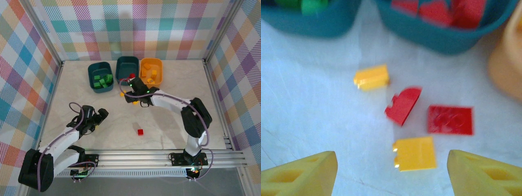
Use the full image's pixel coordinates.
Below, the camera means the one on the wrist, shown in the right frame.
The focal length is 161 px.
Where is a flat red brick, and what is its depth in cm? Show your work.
Pixel: (450, 119)
Opposite edges: (427, 119), (472, 121)
Apparent size = sqrt((472 - 427)^2 + (121 - 119)^2) = 45 px
Actual size ≈ 4.9 cm
Depth = focal length * actual size / apparent size = 161 * 4.9 / 45 = 17.5 cm
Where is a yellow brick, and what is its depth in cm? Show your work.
Pixel: (371, 77)
Opposite edges: (354, 83), (388, 74)
Apparent size = sqrt((388 - 354)^2 + (83 - 74)^2) = 35 px
Actual size ≈ 4.3 cm
Depth = focal length * actual size / apparent size = 161 * 4.3 / 35 = 19.8 cm
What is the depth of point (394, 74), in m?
0.221
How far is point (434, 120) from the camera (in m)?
0.179
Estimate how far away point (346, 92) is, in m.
0.220
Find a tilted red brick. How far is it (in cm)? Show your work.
Pixel: (403, 105)
Opposite edges: (392, 120), (411, 87)
Apparent size = sqrt((411 - 392)^2 + (120 - 87)^2) = 38 px
Actual size ≈ 4.3 cm
Depth = focal length * actual size / apparent size = 161 * 4.3 / 38 = 18.2 cm
